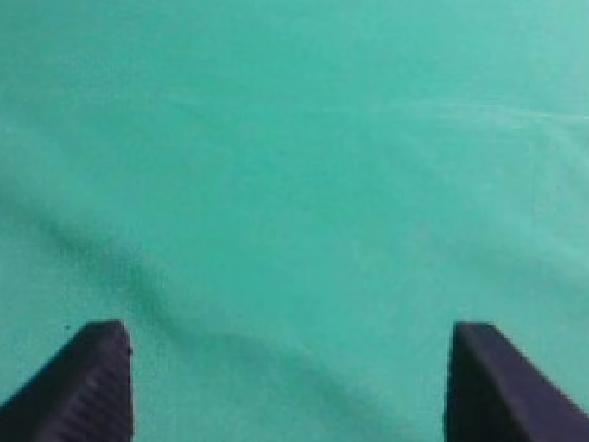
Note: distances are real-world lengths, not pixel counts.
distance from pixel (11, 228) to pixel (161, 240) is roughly 4.9 cm
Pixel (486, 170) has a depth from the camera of 32.2 cm.
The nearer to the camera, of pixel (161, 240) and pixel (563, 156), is pixel (161, 240).
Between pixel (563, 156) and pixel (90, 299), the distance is 18.8 cm.
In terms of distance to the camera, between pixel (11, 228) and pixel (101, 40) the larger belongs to pixel (101, 40).
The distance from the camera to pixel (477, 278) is 28.2 cm.
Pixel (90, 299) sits 26.1 cm from the camera.
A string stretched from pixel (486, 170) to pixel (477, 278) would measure 5.7 cm.
